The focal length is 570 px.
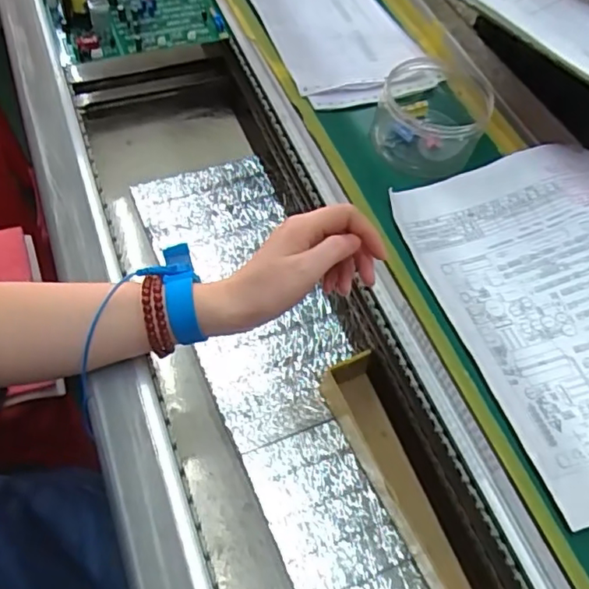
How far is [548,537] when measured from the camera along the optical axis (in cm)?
37.5

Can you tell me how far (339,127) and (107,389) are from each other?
342 mm

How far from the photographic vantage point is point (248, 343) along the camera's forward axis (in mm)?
550

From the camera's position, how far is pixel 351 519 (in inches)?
18.58

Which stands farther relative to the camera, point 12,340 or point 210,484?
point 210,484

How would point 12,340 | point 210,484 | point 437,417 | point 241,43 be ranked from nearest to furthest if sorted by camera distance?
point 12,340
point 437,417
point 210,484
point 241,43

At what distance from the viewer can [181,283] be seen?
0.394 metres

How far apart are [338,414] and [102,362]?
222 mm

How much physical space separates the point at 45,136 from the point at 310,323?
30.4 cm

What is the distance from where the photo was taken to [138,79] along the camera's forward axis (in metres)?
0.717

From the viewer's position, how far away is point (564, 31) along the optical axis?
1.597 feet

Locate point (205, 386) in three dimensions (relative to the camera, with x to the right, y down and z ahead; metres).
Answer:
(-0.083, 0.086, 0.523)

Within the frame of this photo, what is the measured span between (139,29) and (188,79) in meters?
0.112

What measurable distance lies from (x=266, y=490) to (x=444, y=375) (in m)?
0.178

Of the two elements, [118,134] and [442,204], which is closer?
[442,204]

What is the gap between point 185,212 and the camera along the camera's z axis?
0.627 metres

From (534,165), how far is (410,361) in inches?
8.58

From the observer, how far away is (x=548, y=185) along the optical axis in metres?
0.511

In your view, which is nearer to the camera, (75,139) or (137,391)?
(137,391)

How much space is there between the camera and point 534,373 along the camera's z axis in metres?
0.435

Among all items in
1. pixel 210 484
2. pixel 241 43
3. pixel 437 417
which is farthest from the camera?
pixel 241 43

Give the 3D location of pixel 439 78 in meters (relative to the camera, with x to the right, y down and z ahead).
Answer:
(0.146, -0.219, 0.603)

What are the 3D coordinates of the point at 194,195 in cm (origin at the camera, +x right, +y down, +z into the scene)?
(-11.3, -11.1, 64.0)
